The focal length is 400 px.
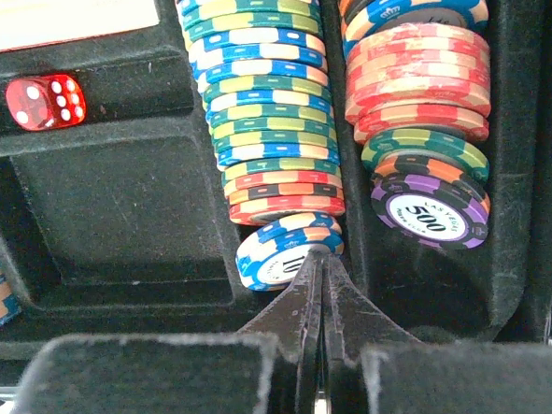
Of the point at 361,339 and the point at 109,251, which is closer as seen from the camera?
the point at 361,339

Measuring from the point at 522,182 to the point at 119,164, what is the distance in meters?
0.147

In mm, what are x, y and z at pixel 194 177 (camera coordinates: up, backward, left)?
(12, -164, 31)

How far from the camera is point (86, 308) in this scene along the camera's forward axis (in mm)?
183

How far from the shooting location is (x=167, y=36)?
0.128m

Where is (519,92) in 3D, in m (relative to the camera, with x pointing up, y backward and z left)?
(0.030, -0.098, -0.064)

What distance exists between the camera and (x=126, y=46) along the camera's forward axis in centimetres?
13.6

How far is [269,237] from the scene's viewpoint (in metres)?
0.128

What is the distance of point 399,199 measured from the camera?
127mm

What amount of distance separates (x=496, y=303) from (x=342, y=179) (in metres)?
0.064

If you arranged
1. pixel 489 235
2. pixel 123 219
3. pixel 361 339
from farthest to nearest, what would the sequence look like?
pixel 123 219 → pixel 489 235 → pixel 361 339

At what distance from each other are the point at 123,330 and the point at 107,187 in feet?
0.193

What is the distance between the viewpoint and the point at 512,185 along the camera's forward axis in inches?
4.23

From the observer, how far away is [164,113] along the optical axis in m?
0.147

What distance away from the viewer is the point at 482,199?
0.111m

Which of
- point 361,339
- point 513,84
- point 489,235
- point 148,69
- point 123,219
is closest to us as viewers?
point 361,339

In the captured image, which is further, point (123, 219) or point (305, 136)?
point (123, 219)

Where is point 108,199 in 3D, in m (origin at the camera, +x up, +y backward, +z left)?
(0.003, -0.179, 0.069)

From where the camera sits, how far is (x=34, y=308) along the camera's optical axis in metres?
0.189

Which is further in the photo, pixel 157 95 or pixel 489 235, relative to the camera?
pixel 157 95

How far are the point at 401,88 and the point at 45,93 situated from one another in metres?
0.120

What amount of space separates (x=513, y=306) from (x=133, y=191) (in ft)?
0.491

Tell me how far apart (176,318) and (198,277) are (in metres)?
0.021
